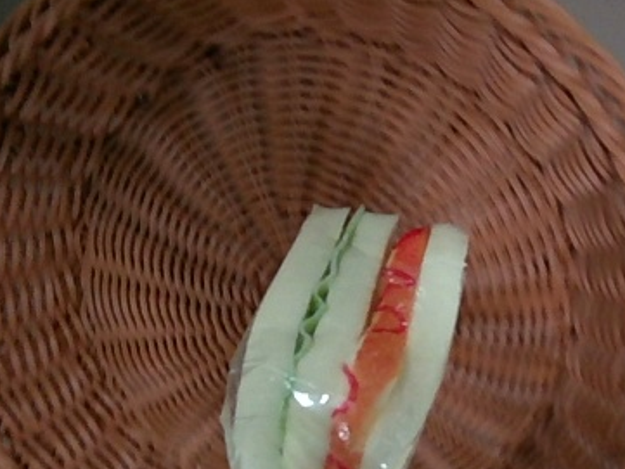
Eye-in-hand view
Input: I'd like to know which is nearer the camera: pixel x=14, y=276 or pixel x=284, y=357.
Output: pixel x=284, y=357
Input: Which sits further from the lens, pixel x=575, y=388 or pixel x=179, y=279?
Output: pixel x=179, y=279
Input: What's the distance to pixel x=335, y=132 from the camera position?
Output: 10.6 inches
Input: Quick check: how far is pixel x=404, y=68 from pixel x=179, y=279?
Output: 5.2 inches
Input: Could you estimate how far pixel x=404, y=68 is from the camera?
Output: 9.9 inches
Input: how far away is pixel x=16, y=38 from the camera in this shot
Output: 9.7 inches
